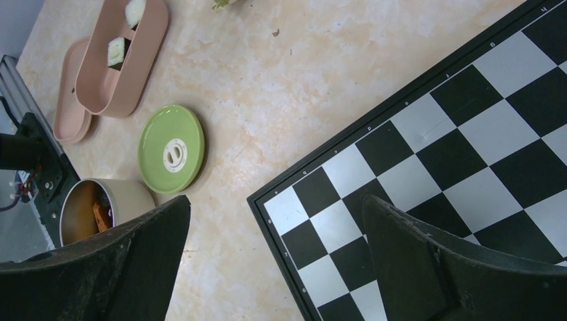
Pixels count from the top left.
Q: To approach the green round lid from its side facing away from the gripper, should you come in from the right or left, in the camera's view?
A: left
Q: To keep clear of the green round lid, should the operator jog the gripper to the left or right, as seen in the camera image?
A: right
